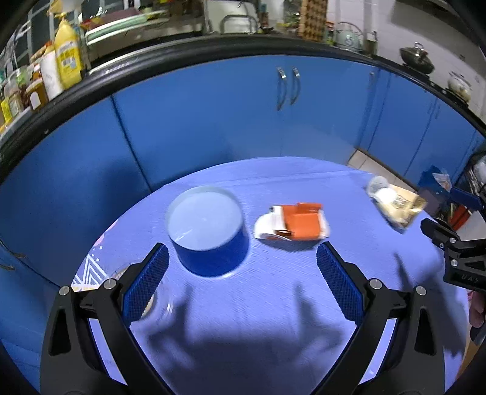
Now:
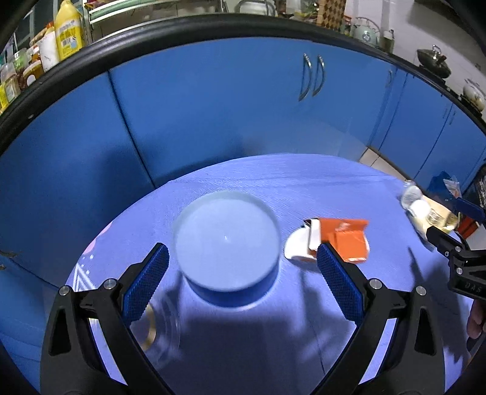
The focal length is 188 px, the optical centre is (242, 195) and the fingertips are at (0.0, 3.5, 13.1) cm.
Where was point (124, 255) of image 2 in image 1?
[124, 254]
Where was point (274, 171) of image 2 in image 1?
[250, 172]
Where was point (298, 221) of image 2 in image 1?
[266, 210]
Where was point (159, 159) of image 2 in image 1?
[155, 167]
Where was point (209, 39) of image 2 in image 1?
[195, 63]
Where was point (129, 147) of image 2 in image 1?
[130, 159]
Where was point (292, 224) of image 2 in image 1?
[261, 213]
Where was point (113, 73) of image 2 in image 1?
[115, 97]
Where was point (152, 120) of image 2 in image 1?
[149, 135]
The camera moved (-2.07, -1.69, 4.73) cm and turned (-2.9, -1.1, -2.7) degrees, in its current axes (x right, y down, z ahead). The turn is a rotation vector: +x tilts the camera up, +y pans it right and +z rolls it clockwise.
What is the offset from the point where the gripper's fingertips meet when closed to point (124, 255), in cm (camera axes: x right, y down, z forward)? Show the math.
In image 1: (124, 254)
Lens distortion: too large to triangulate
Depth ≈ 14.9 cm
Right of the camera ≈ -11.4 cm
Down from the camera ≈ 5.8 cm
From the fingertips = (right, down, depth) - fingertips = (-11.4, 5.8, 14.9) - (0.0, 3.5, 13.1) = (-11.4, 2.3, 1.8) cm
Would closing now pinch that exact spot? no
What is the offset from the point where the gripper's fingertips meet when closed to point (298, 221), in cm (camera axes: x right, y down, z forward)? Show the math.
In image 1: (266, 210)
Lens distortion: small
With the camera's turn undone = (266, 210) rotated by (2.9, 1.1, 2.7) degrees = (269, 202)
Shift in x = 269 - 298 = -29 px
Pixels from centre = 269 - 242 = 27 px
Depth = (focal length · move right - pixels from centre · move ahead) / shift = (188 · (-2.07) - 27 · 4.73) / (-29) = (-389.16 - 127.71) / (-29) = -516.87 / (-29) = 17.8 cm
Right of the camera ≈ 5.6 cm
Down from the camera ≈ 2.5 cm
From the fingertips = (right, down, depth) - fingertips = (5.6, 2.5, 17.8) - (0.0, 3.5, 13.1) = (5.6, -1.0, 4.7) cm
Would closing now pinch that exact spot? no
